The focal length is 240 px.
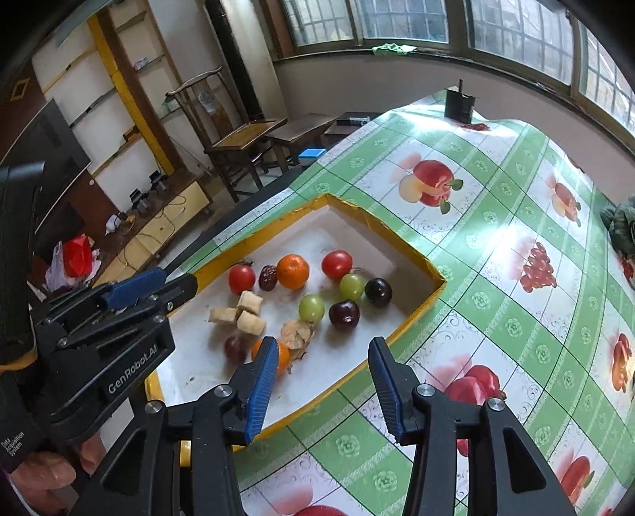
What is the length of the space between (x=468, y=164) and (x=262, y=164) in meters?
1.823

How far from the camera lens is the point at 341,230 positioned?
0.972 feet

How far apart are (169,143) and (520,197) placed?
203.4 centimetres

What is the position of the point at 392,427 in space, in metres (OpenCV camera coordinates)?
(0.025, 0.049, 0.070)

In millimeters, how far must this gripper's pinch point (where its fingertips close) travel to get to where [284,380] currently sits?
112

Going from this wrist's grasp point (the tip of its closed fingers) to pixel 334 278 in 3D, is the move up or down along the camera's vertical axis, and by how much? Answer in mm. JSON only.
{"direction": "up", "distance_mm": 39}

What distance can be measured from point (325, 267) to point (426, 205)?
6.37 inches

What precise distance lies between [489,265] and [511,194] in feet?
0.481

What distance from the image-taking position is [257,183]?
1.363m

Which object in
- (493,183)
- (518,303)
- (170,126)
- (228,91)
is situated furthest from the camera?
(170,126)

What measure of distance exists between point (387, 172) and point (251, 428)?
338 mm

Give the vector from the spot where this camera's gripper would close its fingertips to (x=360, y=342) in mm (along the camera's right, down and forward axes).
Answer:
(37, 21, 95)

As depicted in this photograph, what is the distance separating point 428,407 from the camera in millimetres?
66

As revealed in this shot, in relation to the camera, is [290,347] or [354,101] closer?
[290,347]

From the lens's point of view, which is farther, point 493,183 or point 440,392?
point 493,183

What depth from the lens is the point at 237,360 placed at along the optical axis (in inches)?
9.11

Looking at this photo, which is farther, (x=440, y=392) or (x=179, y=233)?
(x=179, y=233)

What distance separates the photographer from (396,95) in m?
1.060

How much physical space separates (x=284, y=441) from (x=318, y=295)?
0.153 m

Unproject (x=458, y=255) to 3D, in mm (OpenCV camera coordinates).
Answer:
(162, -30, 253)

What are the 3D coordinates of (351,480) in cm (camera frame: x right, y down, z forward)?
(2.7, 17.0, 15.8)

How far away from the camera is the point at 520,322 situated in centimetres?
19.2

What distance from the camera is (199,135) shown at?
1.207 metres

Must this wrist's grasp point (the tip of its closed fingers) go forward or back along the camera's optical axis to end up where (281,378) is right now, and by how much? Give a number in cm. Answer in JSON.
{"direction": "forward", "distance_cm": 9.1}

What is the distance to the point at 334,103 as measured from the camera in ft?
4.450

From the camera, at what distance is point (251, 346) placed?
240mm

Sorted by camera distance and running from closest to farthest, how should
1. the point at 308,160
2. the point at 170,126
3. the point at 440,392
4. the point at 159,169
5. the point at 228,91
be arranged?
the point at 440,392
the point at 308,160
the point at 228,91
the point at 170,126
the point at 159,169
